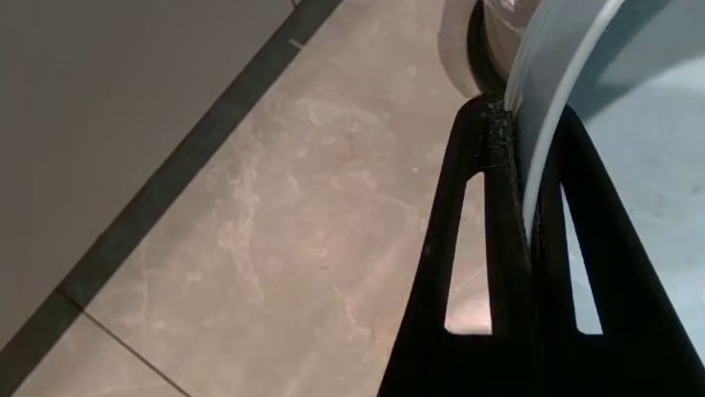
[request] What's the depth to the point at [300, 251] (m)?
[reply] 0.771 metres
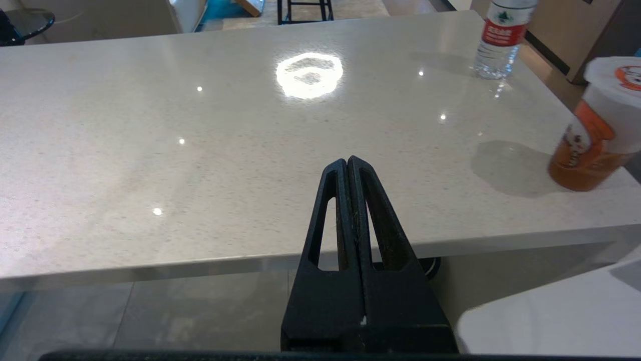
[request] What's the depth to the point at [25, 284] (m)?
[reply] 0.358 metres
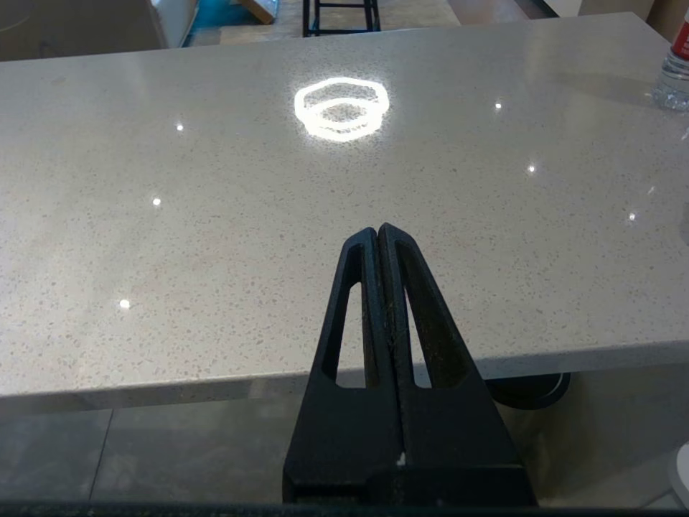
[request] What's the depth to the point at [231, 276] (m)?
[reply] 0.408 metres
